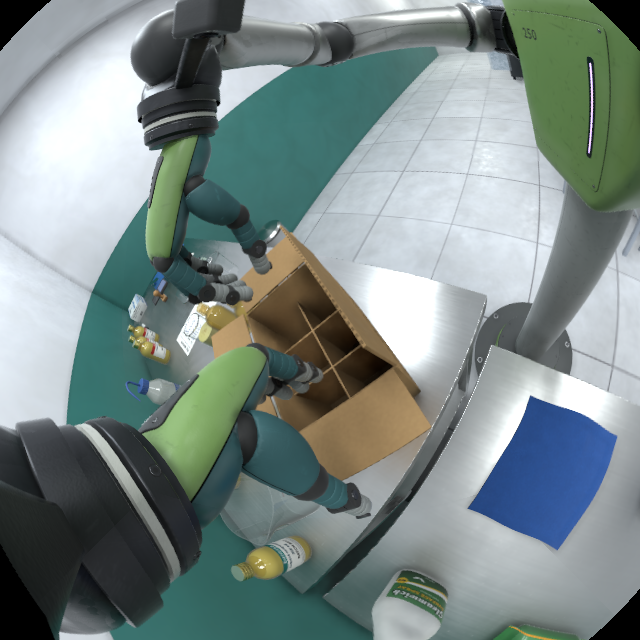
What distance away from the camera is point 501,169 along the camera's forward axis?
137.8cm

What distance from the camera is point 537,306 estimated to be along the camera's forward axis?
21.83 inches

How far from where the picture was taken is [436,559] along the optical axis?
0.24 meters

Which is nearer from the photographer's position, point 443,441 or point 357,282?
point 357,282

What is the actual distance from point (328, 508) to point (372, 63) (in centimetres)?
430.2

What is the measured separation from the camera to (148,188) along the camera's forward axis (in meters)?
1.29

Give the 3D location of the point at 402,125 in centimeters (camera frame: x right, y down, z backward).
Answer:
(99.7, -235.0, -229.4)

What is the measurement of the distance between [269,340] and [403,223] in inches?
63.95

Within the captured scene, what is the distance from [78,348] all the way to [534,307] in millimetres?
1548

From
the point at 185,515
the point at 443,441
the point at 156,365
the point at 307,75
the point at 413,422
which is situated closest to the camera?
the point at 185,515

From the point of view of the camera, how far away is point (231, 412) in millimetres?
86

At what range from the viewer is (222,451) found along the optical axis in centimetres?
7.1

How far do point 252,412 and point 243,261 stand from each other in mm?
778

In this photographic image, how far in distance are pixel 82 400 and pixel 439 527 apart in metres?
0.84

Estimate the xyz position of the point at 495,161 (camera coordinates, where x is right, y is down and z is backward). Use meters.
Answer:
(1.452, -1.312, -1.433)

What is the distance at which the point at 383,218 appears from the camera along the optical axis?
179.9 cm

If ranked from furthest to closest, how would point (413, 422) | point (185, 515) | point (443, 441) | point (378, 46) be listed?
1. point (443, 441)
2. point (378, 46)
3. point (413, 422)
4. point (185, 515)

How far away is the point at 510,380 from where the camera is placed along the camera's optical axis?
1.019 ft

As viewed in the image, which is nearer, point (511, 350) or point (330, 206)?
point (511, 350)

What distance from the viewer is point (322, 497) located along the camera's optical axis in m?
0.10

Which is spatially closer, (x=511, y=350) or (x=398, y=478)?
(x=398, y=478)

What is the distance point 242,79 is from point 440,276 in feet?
7.35

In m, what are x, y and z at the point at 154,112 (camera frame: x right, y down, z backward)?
(-0.110, -0.138, -0.101)
